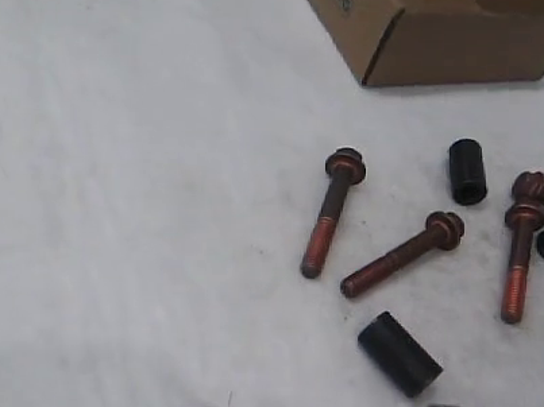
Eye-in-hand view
What's the real length of the lone sleeve, longest dimension? A rough figure will do.
3cm
Am I right that the lone sleeve is wider than 4.1cm? (yes/no)
no
